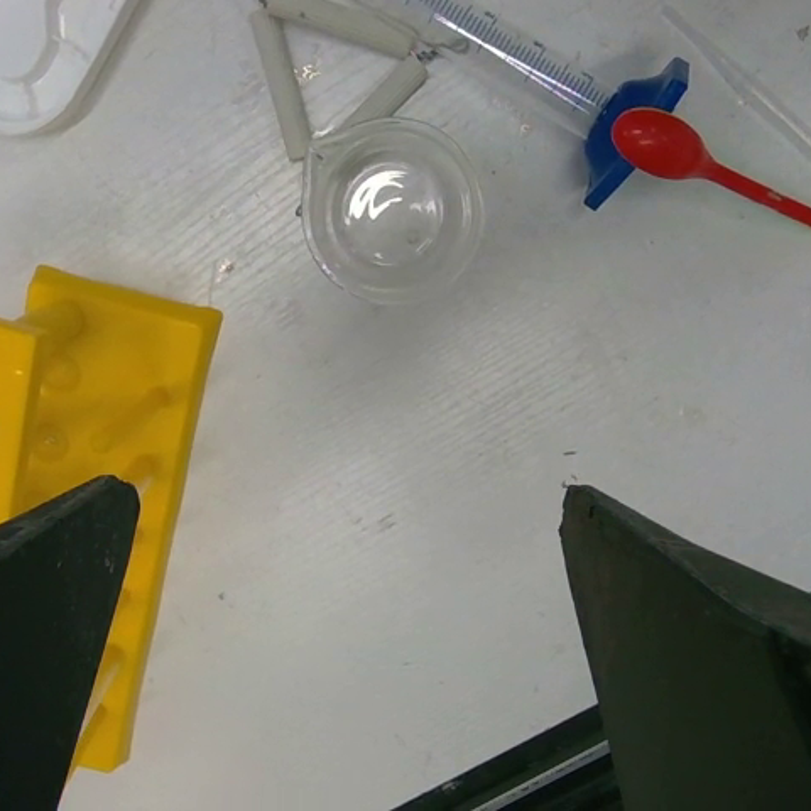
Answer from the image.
[request] Which side of the yellow holed tube rack seen at column 81, row 372 would you tap to send it toward the middle of the picture, right or left?
[reply] left
[request] Which gripper side, left or right, should face away from the white lid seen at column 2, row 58 for a sideways push, as the camera sees it?
[reply] right
[request] Should the camera pan left to bring the yellow holed tube rack seen at column 81, row 372 to the centre of the shot?
[reply] yes
[request] In photo terms, if a rope tied to the white lid is pulled leftwards, does the white lid move away from the centre or toward the centre?
[reply] away from the centre
